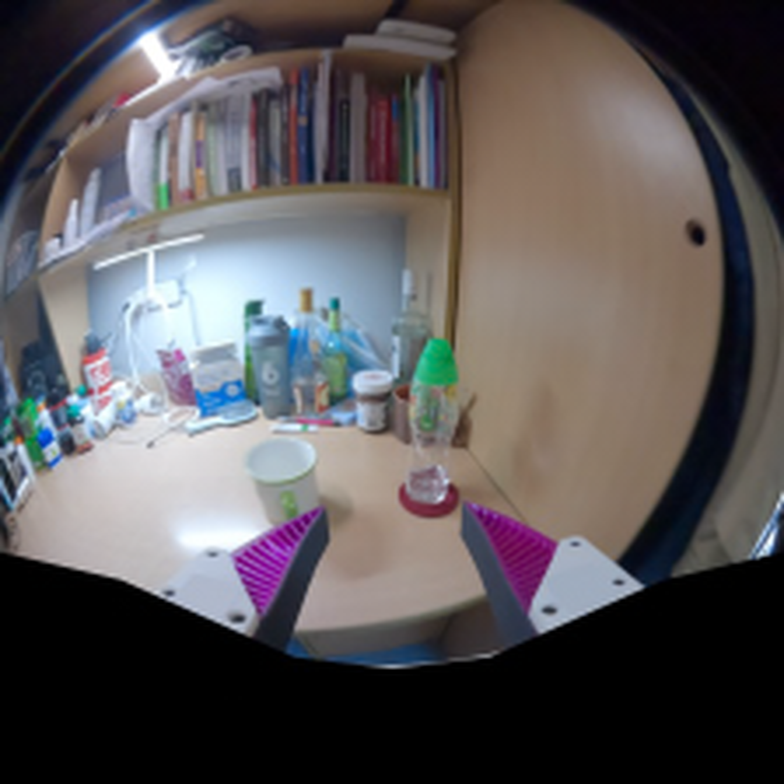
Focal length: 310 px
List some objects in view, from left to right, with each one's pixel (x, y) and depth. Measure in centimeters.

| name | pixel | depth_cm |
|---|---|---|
| gray shaker bottle | [267, 334] | 55.6 |
| white mug | [281, 470] | 41.6 |
| green glass bottle | [334, 355] | 65.8 |
| red round coaster | [407, 502] | 42.5 |
| clear glass bottle | [411, 330] | 61.5 |
| clear bottle with green cap | [435, 383] | 35.3 |

